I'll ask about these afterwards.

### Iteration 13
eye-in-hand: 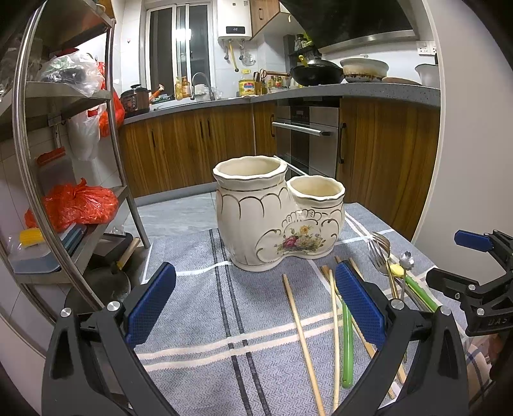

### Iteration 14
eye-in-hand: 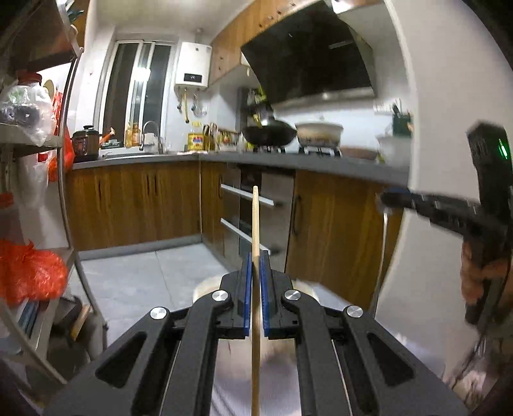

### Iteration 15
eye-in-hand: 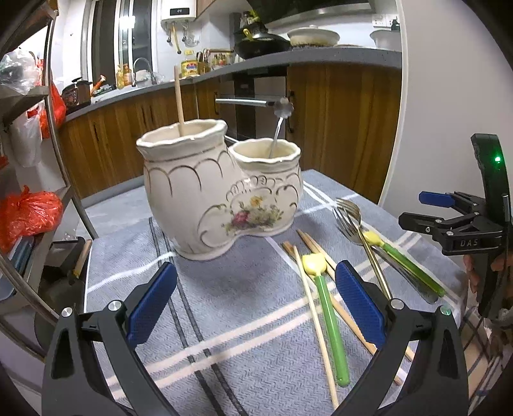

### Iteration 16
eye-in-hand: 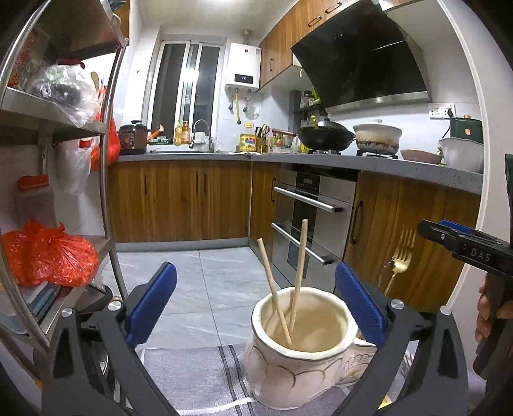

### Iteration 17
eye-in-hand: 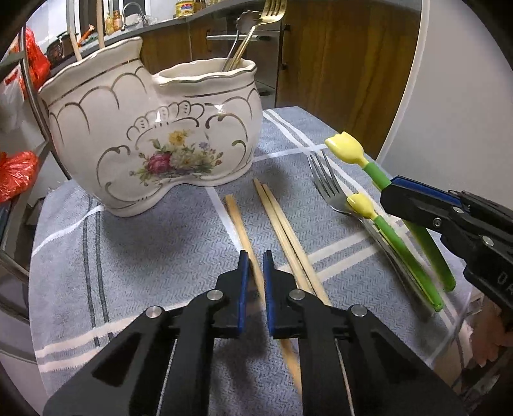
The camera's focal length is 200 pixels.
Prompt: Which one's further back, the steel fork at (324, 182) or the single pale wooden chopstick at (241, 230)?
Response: the steel fork

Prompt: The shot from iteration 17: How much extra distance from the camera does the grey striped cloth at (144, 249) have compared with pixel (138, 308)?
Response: roughly 27 millimetres

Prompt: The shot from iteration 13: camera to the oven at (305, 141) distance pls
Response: roughly 871 millimetres

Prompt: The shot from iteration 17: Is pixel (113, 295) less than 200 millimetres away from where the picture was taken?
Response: yes

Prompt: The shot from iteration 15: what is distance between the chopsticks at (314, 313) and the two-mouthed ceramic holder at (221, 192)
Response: roughly 132 millimetres

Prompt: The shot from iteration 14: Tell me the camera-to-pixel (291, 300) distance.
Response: roughly 78 millimetres

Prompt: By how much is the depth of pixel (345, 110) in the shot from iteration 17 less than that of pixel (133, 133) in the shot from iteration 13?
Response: 893 millimetres

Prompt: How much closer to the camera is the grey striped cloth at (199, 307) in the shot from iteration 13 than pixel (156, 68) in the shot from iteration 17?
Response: 816 millimetres

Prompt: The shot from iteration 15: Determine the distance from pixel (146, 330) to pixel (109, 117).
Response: roughly 1566 millimetres

